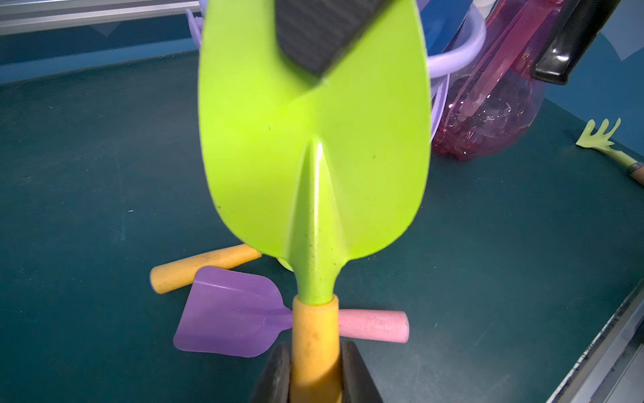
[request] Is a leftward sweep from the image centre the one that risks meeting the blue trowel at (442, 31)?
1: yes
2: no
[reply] 2: no
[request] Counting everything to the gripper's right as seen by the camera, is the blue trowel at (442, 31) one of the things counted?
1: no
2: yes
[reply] 2: yes
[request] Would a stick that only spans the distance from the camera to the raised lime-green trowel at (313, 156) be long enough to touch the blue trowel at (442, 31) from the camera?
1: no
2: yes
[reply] 1: no
